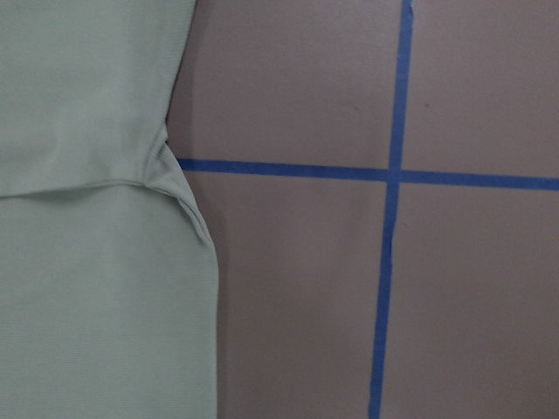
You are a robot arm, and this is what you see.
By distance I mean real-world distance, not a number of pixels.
What's the spatial distance between the spot at pixel (x=225, y=325) and the spot at pixel (x=186, y=130)?
162 mm

Could you check if the spot at pixel (x=422, y=217) is closer to the camera than 600 mm? Write 1 for yes and 0 for no.
1

depth of the spot at pixel (x=186, y=130)
327 mm

Checking: how far is the spot at pixel (x=472, y=359) from my camera right now?
322 mm

Distance of the spot at pixel (x=297, y=49) from the lens?
321 mm

Find the depth of the spot at pixel (x=474, y=154).
316 mm

